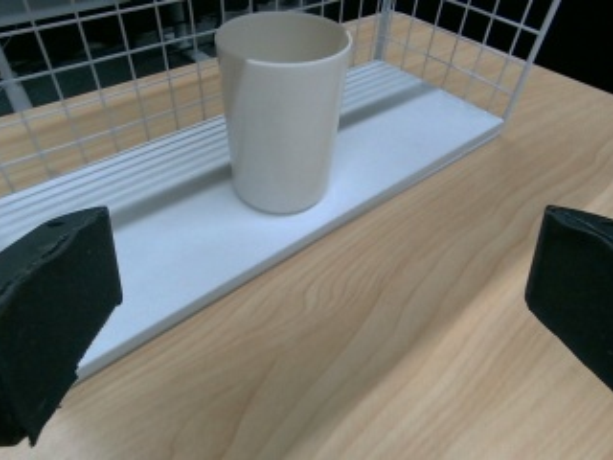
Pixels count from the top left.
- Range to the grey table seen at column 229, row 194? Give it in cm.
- No grey table visible.
- How far from the camera would you say point column 217, row 223 is? Give it in cm.
- Roughly 26.1 centimetres.
- Looking at this photo, what's the depth of the ribbed white shelf seen at column 177, row 238? Give it in cm.
- Roughly 25.0 centimetres.
- Point column 447, row 138 or point column 297, row 211, which one's closer?
- Point column 297, row 211.
